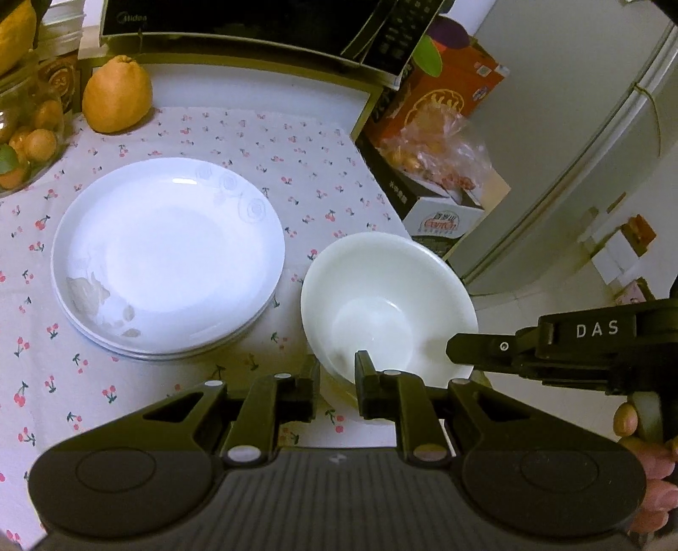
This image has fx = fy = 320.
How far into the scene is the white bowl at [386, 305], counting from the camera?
21.8 cm

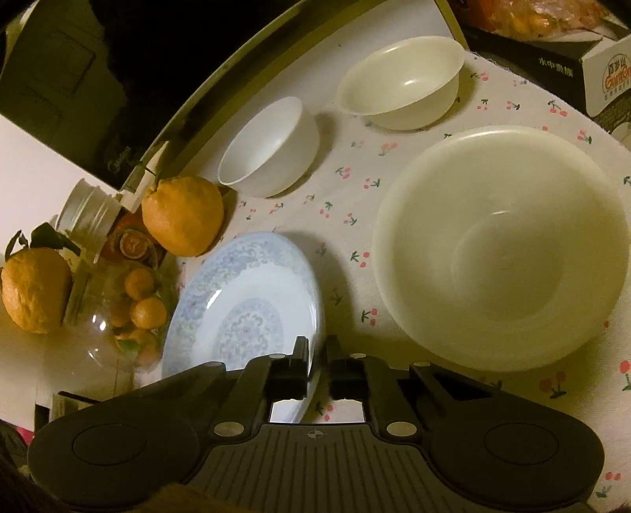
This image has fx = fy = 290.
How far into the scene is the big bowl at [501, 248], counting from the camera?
13.2 cm

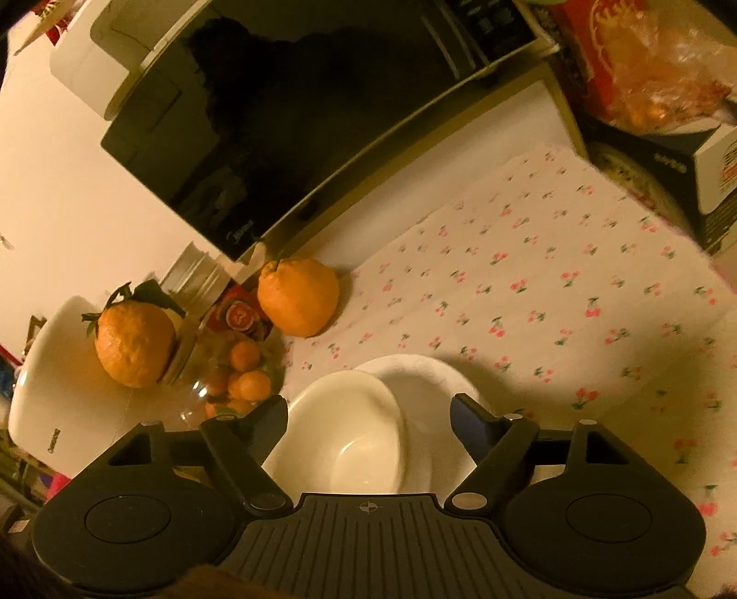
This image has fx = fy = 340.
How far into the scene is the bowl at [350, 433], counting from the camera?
21.4 cm

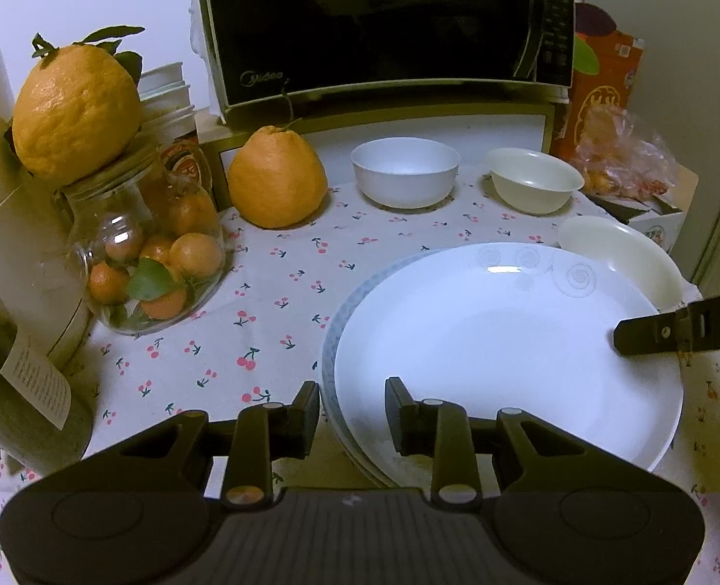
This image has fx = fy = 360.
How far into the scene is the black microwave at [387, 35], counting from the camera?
28.8 cm

